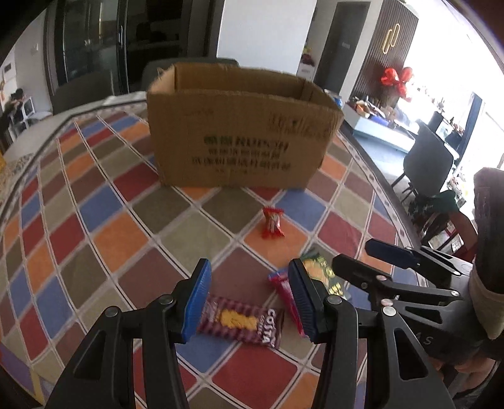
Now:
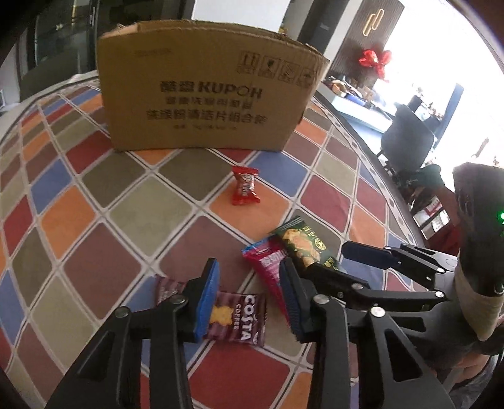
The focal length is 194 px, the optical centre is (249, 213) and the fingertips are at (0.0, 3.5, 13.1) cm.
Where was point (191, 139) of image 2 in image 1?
[228, 180]
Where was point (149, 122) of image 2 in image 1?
[194, 166]
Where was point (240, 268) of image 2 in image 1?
[266, 289]
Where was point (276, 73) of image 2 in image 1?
[299, 130]
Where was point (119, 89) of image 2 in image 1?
[169, 138]
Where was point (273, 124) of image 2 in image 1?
[297, 169]
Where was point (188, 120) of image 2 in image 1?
[226, 166]
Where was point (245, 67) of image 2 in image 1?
[274, 125]
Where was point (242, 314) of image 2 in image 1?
[264, 323]
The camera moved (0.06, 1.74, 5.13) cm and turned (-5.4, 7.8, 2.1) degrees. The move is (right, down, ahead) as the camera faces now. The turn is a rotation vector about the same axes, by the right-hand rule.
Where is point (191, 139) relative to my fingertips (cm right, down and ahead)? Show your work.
Match in image 1: (228, 180)
Lens distortion: too large to triangulate
Depth ≈ 21.1 cm
Right of the camera ≈ -7.0 cm
Down from the camera ≈ -8.8 cm
Offset = (right, down, depth) - fingertips = (-7.0, -8.8, 21.1) - (0.0, 3.5, 13.1) = (-7.0, -12.3, 8.0) cm
Would the fingertips close on that exact spot? no
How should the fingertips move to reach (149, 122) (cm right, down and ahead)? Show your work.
Match in image 1: (194, 166)
Lens distortion: too large to triangulate
Depth ≈ 17.2 cm
Right of the camera ≈ -10.8 cm
Down from the camera ≈ -9.8 cm
Offset = (right, down, depth) - fingertips = (-10.8, -9.8, 17.2) - (0.0, 3.5, 13.1) = (-10.8, -13.3, 4.1) cm
Would the fingertips close on that exact spot? no
